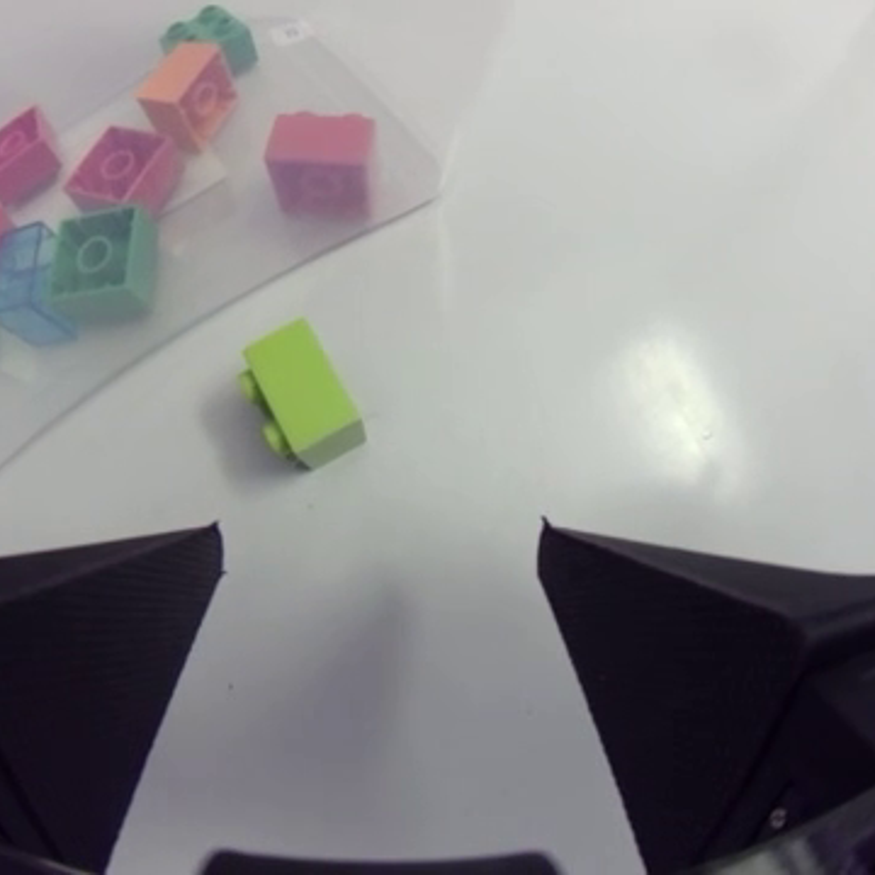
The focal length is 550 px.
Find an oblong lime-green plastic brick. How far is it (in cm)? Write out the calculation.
Pixel: (300, 397)
Endpoints: (266, 416), (338, 375)
Size in the image = √((338 − 266)² + (416 − 375)²) = 83 px
Actual size ≈ 2.1 cm
Distance = focal length × actual size ÷ size in the image = 550 × 2.1 ÷ 83 = 13.9 cm
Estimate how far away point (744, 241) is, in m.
0.180
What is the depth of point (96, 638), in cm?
6.2
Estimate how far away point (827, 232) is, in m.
0.182
